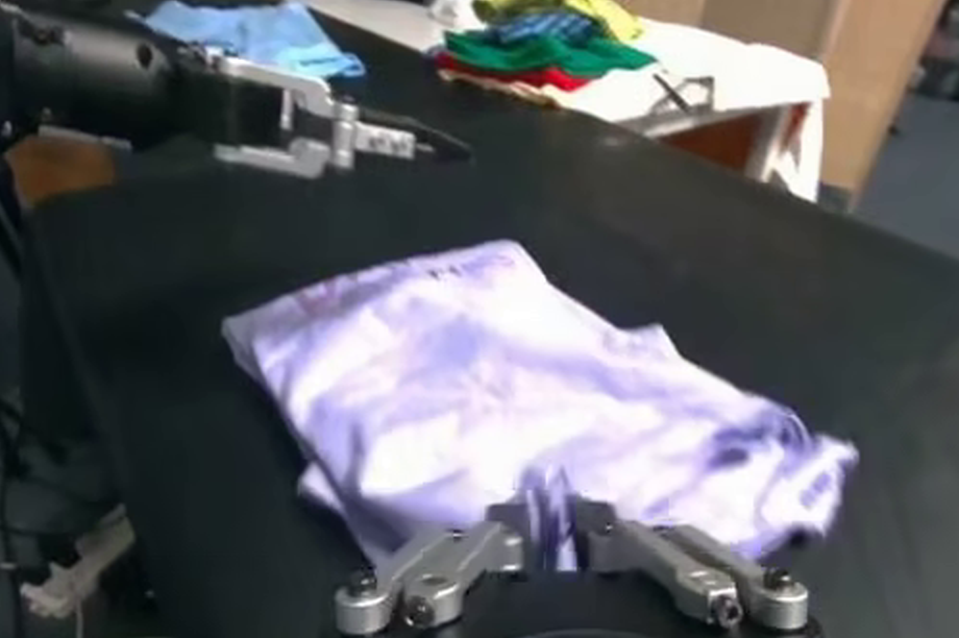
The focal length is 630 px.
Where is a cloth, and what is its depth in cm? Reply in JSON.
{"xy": [462, 392], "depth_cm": 30.9}
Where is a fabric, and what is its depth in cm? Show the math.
Pixel: (598, 56)
Endpoints: (446, 50), (651, 60)
Apparent size = √((651 − 446)² + (60 − 50)²) = 205 px
Real size ≈ 31.4 cm
Depth = focal length × real size ÷ apparent size = 630 × 31.4 ÷ 205 = 96.5 cm
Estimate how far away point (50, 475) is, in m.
1.14
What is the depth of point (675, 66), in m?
1.00
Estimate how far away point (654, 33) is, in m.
1.18
